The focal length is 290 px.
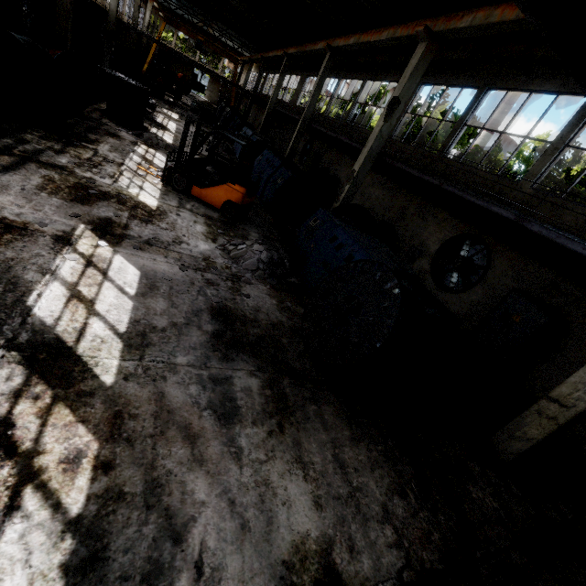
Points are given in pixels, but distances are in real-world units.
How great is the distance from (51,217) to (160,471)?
5355 millimetres

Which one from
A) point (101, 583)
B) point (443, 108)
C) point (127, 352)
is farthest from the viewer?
point (443, 108)

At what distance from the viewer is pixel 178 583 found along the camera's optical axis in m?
2.45

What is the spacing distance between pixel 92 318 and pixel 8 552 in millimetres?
2673

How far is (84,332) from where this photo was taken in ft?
13.0

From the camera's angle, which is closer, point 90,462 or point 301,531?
point 90,462

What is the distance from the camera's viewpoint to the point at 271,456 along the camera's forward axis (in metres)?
3.71

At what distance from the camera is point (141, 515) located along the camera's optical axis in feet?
8.85

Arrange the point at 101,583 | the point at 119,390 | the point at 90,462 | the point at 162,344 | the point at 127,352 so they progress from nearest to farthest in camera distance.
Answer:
the point at 101,583 < the point at 90,462 < the point at 119,390 < the point at 127,352 < the point at 162,344

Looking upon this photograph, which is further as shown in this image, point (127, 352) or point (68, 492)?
point (127, 352)

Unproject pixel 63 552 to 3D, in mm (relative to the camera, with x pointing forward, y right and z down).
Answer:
(2307, -1806, 2044)

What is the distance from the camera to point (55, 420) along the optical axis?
3.00 m

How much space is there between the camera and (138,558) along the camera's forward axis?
97.0 inches

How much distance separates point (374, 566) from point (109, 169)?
1075 cm

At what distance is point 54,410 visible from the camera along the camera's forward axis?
3.06 metres

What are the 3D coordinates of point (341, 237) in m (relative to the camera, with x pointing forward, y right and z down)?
(7.59, 1.25, -1.43)

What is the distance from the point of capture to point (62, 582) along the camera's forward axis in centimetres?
219

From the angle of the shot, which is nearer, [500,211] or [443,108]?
[500,211]

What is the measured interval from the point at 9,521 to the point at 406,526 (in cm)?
413

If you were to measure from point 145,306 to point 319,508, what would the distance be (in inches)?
152

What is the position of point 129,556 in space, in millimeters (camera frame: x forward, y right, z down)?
(2451, -1367, 2202)

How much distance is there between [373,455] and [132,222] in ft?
22.7

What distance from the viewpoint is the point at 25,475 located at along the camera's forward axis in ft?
8.42
